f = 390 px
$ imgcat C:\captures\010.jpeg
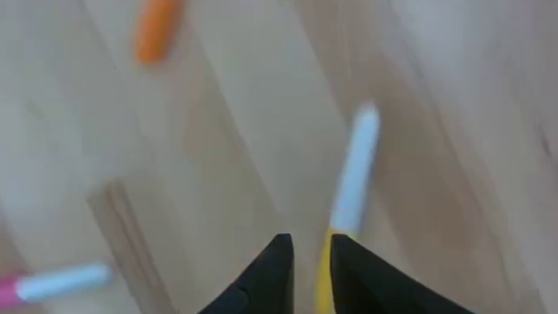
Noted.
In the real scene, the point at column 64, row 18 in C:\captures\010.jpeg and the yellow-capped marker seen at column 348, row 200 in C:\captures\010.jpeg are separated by 0.157 m, point to point.
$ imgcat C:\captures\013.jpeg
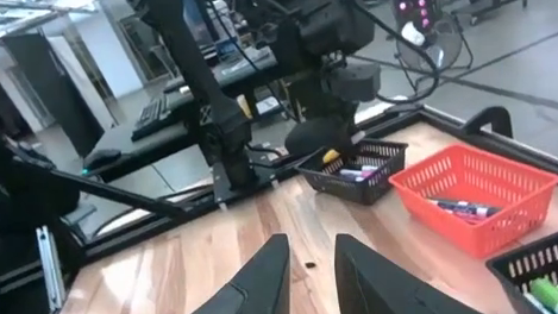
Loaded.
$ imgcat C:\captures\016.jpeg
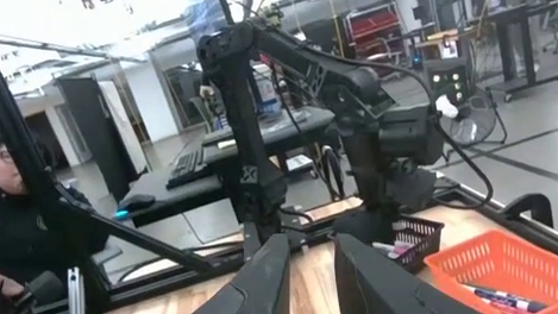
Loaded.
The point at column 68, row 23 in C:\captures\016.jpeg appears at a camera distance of 3.985 m.
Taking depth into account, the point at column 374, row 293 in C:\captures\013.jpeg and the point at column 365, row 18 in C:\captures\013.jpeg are 0.446 m apart.
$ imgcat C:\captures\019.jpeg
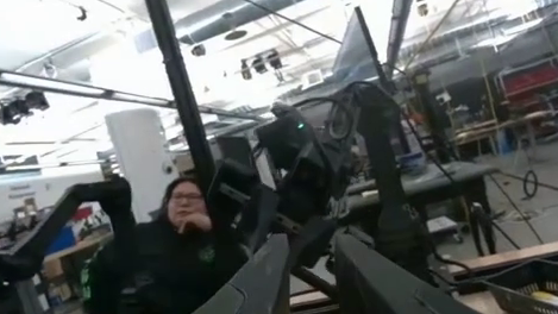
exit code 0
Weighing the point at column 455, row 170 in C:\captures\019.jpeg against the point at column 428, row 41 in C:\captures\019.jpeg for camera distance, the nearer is the point at column 455, row 170 in C:\captures\019.jpeg.
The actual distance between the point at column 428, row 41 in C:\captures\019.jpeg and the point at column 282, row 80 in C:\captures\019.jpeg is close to 1.766 m.
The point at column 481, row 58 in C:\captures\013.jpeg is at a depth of 3.444 m.
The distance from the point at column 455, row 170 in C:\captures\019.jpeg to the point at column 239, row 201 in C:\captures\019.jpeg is 1.020 m.
